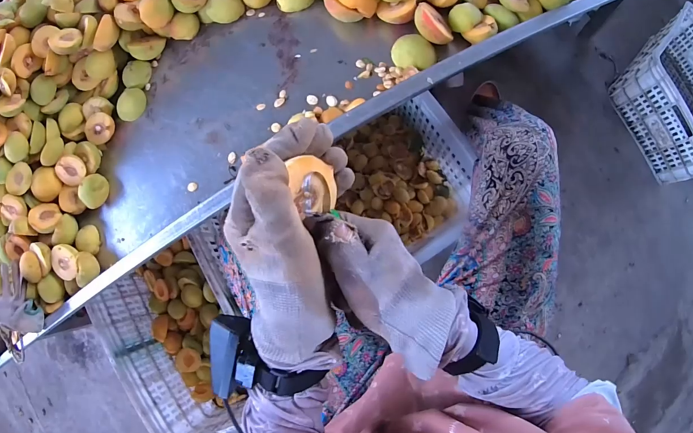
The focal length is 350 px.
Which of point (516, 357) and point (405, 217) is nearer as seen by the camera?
point (516, 357)

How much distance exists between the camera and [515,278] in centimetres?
39.5

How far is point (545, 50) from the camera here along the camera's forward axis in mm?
801

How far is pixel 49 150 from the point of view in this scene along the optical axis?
418mm

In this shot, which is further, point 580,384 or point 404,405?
point 404,405

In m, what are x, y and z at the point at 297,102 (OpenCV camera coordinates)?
(-0.065, -0.159, 0.463)

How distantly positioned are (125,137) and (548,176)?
2.105 ft

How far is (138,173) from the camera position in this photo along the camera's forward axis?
1.579 ft

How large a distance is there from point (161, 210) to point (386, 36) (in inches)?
16.87

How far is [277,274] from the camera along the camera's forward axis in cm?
21.7

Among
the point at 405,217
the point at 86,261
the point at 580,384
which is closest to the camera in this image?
the point at 580,384

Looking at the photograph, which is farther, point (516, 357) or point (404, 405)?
point (404, 405)

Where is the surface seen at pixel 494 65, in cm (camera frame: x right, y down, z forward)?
(41.4, -40.6, 82.3)

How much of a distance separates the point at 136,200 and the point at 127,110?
0.16m

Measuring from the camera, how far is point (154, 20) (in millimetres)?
436

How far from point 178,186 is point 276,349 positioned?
1.137 ft

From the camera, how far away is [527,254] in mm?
386

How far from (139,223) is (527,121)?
1.893 ft

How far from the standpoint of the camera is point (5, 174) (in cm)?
37.8

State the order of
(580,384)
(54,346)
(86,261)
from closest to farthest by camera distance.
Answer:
(580,384), (86,261), (54,346)

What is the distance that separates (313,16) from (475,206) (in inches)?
14.33

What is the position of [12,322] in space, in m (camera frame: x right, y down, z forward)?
(-0.549, 0.177, 0.356)

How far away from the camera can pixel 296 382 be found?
0.831 ft
